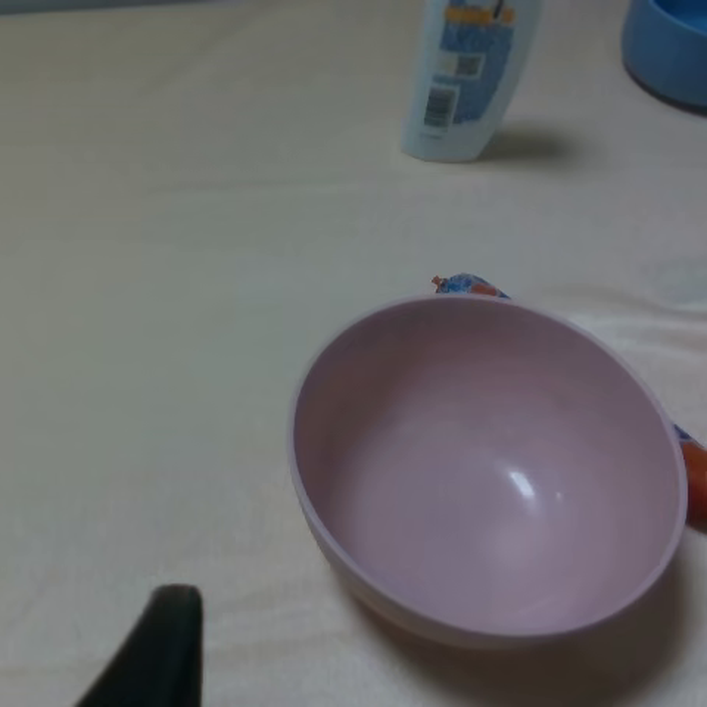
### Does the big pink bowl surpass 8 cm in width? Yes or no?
yes

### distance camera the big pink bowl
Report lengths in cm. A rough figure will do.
40

